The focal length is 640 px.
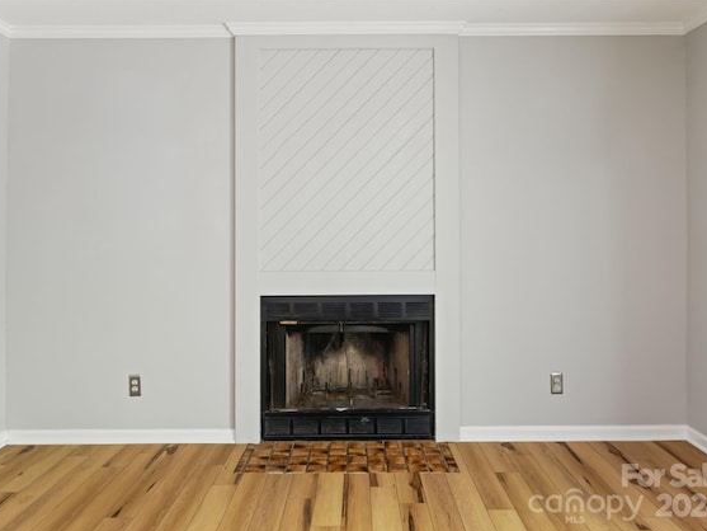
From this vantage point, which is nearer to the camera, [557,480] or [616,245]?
[557,480]

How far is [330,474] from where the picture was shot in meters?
3.22

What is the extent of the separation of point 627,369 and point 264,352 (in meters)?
2.13

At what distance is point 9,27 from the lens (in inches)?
143

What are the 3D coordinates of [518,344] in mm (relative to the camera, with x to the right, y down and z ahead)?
(968, 466, 3783)

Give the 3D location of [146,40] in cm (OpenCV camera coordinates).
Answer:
(-119, -130, 370)

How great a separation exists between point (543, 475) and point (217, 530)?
1.60 metres

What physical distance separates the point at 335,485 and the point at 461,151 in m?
1.97

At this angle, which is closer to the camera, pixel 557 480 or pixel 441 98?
pixel 557 480

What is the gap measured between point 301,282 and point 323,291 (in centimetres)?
13

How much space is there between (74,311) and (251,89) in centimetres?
165

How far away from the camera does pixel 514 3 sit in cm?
336

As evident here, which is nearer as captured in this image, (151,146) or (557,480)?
(557,480)

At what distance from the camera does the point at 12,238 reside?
12.1 feet

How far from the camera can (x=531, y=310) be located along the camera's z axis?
3.77 m

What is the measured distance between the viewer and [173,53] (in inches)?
146

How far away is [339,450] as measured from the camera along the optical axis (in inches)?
141

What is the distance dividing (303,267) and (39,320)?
1.56 metres

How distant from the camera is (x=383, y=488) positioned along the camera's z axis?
3.03 metres

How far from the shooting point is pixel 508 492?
299 centimetres

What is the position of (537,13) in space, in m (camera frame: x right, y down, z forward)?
(1.00, -1.37, 3.51)
